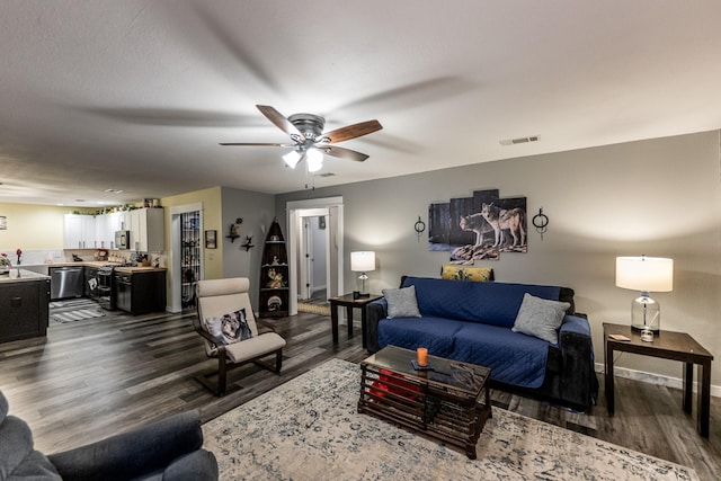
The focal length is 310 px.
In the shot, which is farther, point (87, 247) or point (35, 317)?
point (87, 247)

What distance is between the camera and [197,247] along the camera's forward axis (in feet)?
21.2

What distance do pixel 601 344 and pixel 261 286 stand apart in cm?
501

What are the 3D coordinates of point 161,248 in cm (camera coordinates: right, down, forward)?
(-412, 16, 641)

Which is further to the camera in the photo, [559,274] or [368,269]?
[368,269]

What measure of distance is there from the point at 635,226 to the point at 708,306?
895 mm

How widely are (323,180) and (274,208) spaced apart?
1.72m

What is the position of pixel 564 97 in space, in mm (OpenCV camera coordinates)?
(1403, -981, 2123)

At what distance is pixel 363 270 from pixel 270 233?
7.61ft

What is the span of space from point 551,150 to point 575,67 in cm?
189

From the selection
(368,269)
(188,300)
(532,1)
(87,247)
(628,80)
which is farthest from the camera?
(87,247)

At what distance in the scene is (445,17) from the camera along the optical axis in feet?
4.48

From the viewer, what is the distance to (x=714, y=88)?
6.60ft

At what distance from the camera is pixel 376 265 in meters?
4.88

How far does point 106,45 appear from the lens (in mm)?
1499

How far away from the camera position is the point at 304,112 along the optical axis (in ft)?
7.51

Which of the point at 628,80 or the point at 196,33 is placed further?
the point at 628,80

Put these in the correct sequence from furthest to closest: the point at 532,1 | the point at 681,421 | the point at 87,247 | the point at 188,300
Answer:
the point at 87,247 > the point at 188,300 > the point at 681,421 > the point at 532,1

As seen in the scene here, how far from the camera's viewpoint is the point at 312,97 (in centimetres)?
207

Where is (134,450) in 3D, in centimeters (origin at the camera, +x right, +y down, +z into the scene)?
(-97, 90, 133)

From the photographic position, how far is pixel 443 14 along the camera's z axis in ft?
4.42

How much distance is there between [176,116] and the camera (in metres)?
2.33

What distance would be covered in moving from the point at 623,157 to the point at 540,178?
2.46 feet
